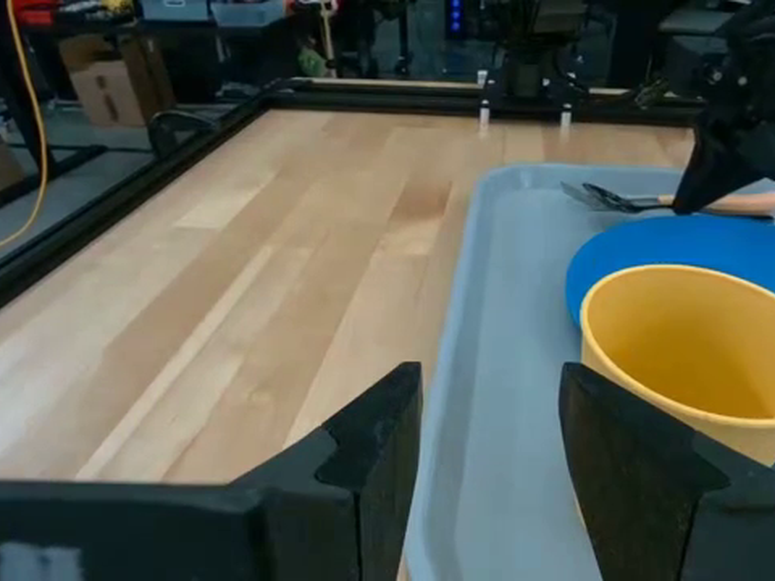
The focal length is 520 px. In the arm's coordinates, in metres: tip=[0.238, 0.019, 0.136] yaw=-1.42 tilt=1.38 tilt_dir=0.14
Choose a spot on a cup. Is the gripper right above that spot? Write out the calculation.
Cup: at (701, 341)
Going straight down, the gripper lands: below the image
Offset right in the image: about 0.095 m
Offset up in the image: about 0.086 m
Image right, in the arm's axes = (cos(yaw), sin(yaw)) = (cos(-1.42), sin(-1.42)) = (0.150, -0.989)
Image up, in the arm's axes = (-sin(yaw), cos(yaw)) = (0.989, 0.150)
Move = offset right * image right + offset up * image up = 0.095 * (0.150, -0.989) + 0.086 * (0.989, 0.150) = (0.099, -0.081) m
Goal = tip + move = (0.238, 0.019) + (0.099, -0.081) = (0.337, -0.062) m
Distance to move = sqrt(0.099^2 + (-0.081)^2) = 0.128 m
Lined up (within 0.02 m)? 0.128 >= 0.02, so no
